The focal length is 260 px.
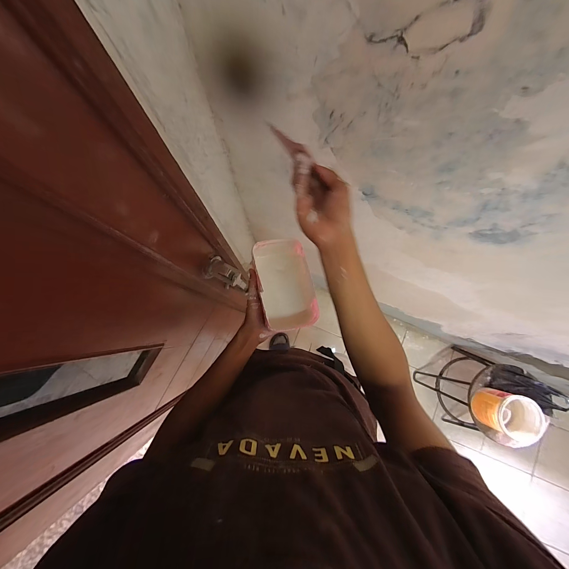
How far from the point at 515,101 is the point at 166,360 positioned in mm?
714

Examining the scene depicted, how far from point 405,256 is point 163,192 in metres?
0.704

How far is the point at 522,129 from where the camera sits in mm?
314

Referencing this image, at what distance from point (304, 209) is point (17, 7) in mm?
306

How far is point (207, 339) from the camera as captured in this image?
36.40 inches

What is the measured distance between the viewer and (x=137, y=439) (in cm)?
61.8

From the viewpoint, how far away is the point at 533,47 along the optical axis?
244 mm

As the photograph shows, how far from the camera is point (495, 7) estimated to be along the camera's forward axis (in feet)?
0.756

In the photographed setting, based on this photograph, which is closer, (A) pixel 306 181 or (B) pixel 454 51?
(B) pixel 454 51

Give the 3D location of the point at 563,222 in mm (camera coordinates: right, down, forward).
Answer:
(439, -97, 417)

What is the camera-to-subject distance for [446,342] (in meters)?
1.509

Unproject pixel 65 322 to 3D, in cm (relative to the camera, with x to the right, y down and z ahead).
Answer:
(-29.9, 5.2, 36.2)

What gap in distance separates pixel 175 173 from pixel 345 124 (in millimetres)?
277

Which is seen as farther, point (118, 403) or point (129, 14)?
point (118, 403)

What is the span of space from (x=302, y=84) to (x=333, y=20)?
0.091 m

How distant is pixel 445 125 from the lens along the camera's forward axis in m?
0.348

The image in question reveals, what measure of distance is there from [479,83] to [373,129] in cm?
13.7

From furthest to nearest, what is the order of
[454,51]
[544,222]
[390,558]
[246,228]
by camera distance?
[246,228] > [544,222] > [454,51] > [390,558]

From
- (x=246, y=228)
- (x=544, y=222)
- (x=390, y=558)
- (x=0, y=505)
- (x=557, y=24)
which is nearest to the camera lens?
(x=390, y=558)

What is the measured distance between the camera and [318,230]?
15.01 inches

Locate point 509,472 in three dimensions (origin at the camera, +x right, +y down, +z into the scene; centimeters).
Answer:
(123.0, 102.4, 144.6)

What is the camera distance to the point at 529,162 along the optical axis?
35.0 cm

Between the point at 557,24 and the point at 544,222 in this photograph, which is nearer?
the point at 557,24
